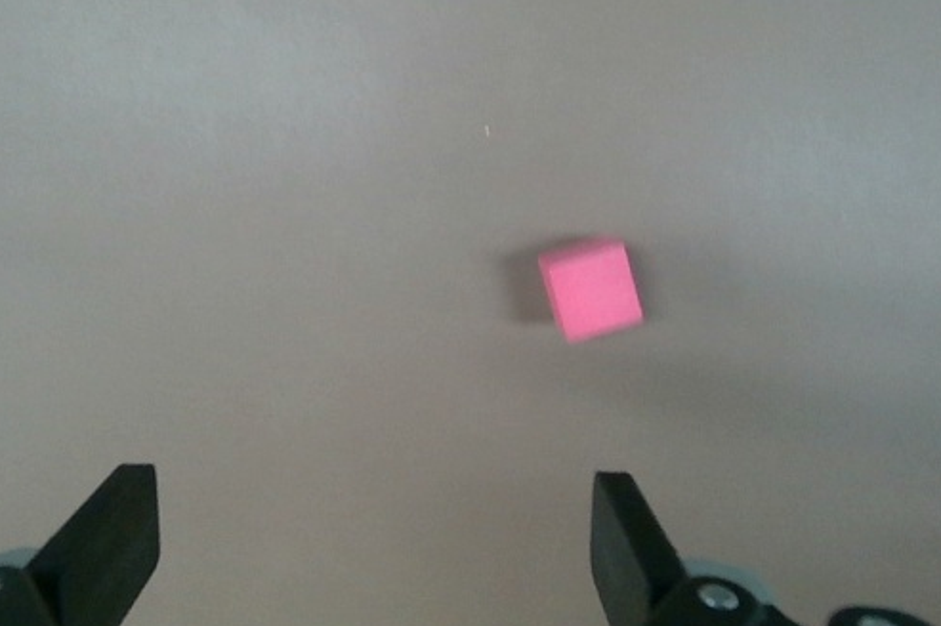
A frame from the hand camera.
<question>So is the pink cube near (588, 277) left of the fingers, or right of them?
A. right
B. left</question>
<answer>A. right</answer>
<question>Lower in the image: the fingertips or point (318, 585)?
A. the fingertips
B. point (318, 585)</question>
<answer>B. point (318, 585)</answer>
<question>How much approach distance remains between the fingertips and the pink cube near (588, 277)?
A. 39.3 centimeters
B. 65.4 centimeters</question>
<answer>A. 39.3 centimeters</answer>
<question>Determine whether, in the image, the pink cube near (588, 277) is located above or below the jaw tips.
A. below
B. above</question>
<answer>B. above</answer>
